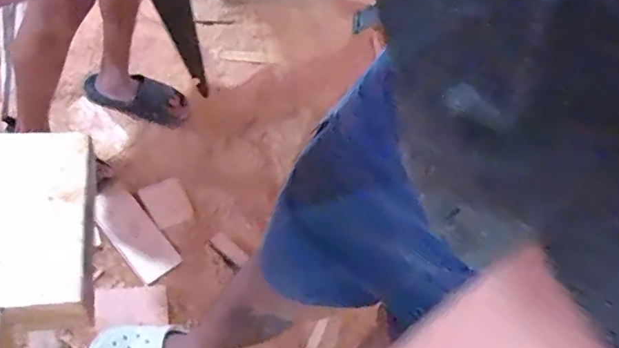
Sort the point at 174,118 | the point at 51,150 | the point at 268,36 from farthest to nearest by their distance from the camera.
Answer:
the point at 268,36
the point at 174,118
the point at 51,150

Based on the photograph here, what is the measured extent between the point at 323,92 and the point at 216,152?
0.337 m

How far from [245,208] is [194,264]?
0.192m

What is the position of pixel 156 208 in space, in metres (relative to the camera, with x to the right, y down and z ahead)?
(-0.359, 0.081, 1.246)

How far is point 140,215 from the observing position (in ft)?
3.996

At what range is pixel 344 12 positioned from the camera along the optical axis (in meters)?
1.475

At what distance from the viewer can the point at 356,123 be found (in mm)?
527

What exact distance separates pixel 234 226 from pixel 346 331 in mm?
334

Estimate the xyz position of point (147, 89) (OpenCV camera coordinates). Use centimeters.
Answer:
(-41.4, -21.6, 133.3)

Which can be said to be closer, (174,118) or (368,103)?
(368,103)

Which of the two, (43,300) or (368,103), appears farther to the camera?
(368,103)

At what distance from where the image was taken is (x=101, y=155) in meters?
1.264

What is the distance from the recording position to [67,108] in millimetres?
1280

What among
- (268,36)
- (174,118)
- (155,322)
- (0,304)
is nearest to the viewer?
(0,304)

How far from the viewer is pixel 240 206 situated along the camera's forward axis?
131.5 centimetres

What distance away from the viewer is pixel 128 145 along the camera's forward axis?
4.280ft

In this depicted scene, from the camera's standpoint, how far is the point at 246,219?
1.300m

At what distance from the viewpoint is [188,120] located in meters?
1.387

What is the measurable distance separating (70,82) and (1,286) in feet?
3.701

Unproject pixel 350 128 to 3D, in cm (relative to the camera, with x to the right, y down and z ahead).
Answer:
(3.7, -4.5, 53.2)

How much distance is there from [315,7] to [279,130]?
1.190 ft

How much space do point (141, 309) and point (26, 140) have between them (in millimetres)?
817
